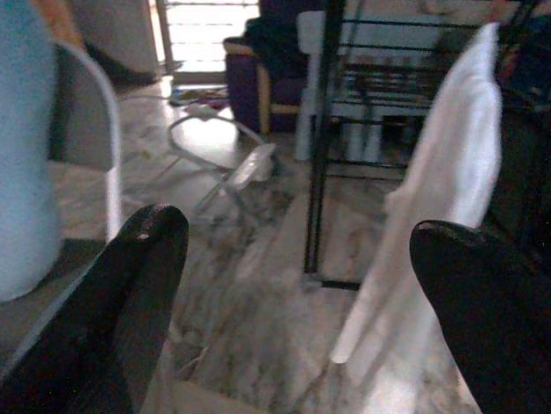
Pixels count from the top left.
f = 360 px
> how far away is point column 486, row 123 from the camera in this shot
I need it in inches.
13.2
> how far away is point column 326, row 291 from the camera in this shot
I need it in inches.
40.7
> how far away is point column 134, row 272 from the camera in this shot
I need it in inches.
2.6
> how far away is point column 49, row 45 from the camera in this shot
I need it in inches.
17.6
